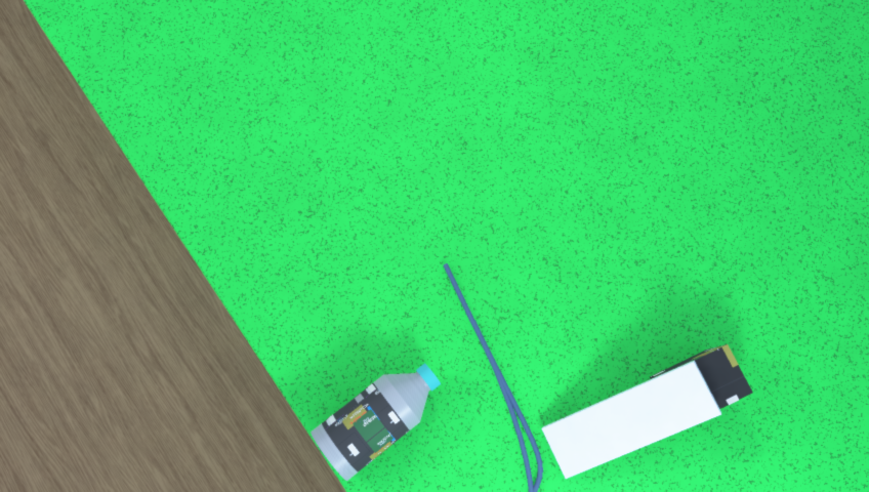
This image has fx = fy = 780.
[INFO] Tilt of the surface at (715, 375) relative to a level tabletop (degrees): 0
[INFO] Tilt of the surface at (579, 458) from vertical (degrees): 65
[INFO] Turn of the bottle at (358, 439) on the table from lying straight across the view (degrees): 38
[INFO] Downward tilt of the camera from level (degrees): 77
